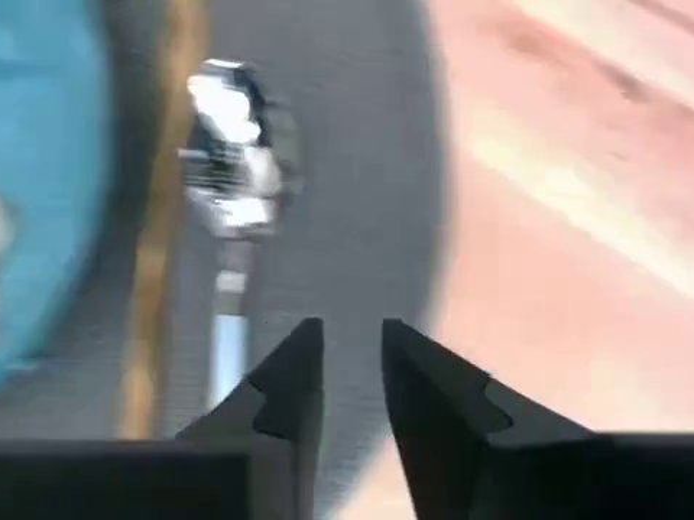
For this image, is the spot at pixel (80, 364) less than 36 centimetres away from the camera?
yes
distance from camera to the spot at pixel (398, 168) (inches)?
The camera is 5.9 inches from the spot at pixel (398, 168).
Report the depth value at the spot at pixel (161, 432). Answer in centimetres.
Roughly 16.3 centimetres from the viewpoint.
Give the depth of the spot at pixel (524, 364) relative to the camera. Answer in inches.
About 6.0 inches.
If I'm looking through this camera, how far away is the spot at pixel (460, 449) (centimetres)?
Maybe 6.3 centimetres.
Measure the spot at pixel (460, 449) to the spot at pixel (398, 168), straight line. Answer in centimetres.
My estimate is 10.3 centimetres.
